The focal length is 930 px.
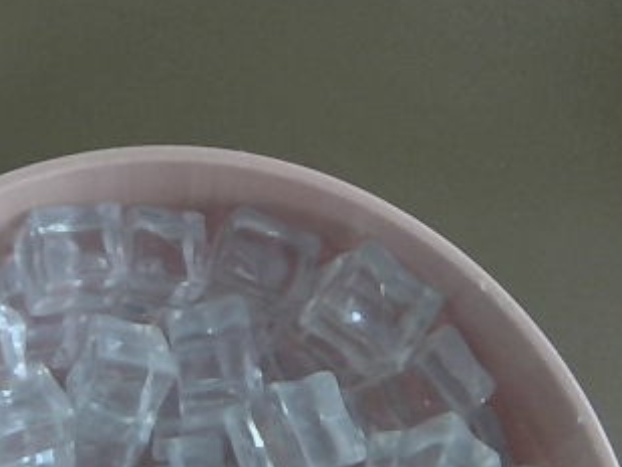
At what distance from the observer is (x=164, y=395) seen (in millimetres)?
239

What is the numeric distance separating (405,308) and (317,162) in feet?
0.267

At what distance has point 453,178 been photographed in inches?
12.00

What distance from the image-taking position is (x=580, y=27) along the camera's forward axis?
0.312 metres

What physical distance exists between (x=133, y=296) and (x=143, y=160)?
0.139ft

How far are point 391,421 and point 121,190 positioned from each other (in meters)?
0.092

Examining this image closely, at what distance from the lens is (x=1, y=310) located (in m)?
0.228

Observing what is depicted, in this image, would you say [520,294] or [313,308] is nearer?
[313,308]

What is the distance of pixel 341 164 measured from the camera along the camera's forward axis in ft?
0.994

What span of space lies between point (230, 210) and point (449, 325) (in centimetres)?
6.3

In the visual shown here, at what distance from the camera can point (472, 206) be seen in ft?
0.998

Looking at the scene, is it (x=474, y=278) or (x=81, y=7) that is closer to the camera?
(x=474, y=278)

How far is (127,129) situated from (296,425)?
0.390 ft

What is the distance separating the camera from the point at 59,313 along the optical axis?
0.762 feet

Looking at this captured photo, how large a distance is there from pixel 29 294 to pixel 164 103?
0.321 ft

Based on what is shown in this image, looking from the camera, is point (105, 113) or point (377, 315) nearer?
point (377, 315)

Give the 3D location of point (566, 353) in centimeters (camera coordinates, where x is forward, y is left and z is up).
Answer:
(30.1, -8.0, -3.8)

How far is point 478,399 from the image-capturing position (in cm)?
23.8

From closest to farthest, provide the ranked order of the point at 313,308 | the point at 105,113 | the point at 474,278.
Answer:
the point at 474,278 → the point at 313,308 → the point at 105,113

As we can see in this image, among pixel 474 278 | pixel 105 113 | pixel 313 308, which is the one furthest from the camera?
pixel 105 113

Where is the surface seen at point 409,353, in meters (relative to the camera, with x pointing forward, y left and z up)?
(0.237, -0.025, -0.030)

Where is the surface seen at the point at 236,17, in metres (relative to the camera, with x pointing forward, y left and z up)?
(0.307, 0.025, 0.072)

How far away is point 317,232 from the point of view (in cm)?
24.3
